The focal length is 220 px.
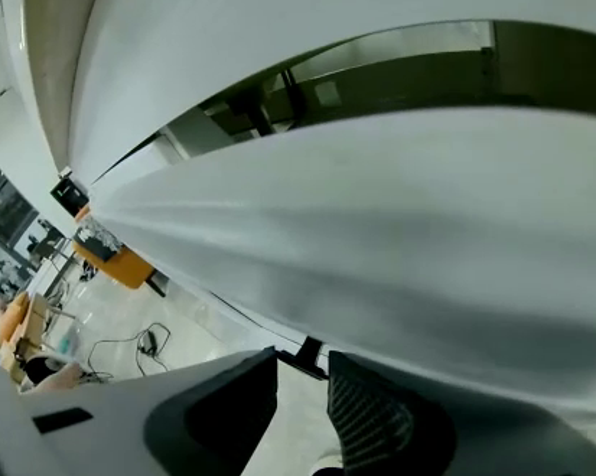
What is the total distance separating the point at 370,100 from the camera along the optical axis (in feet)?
1.46

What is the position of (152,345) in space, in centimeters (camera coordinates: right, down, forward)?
(-71.8, 51.9, 88.9)

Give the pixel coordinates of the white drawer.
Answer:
[426, 263]

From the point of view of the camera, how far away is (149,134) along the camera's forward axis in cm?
13.8

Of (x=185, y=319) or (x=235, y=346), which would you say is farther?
(x=185, y=319)

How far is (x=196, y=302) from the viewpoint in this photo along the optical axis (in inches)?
38.48

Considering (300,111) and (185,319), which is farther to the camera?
(185,319)

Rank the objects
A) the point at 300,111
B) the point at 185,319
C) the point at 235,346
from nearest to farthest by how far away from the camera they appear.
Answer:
the point at 300,111
the point at 235,346
the point at 185,319

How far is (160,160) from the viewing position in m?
0.16

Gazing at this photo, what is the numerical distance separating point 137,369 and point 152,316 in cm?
29.9

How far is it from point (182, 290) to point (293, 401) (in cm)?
83.8

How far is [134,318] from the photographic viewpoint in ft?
3.62

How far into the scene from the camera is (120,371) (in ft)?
2.85

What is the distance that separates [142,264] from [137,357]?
1.581ft

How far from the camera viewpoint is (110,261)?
33.31 inches

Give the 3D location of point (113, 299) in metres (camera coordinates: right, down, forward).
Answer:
(-1.441, 0.463, 1.374)

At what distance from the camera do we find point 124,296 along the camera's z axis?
1.31m

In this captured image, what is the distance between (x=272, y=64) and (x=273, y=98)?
572 mm
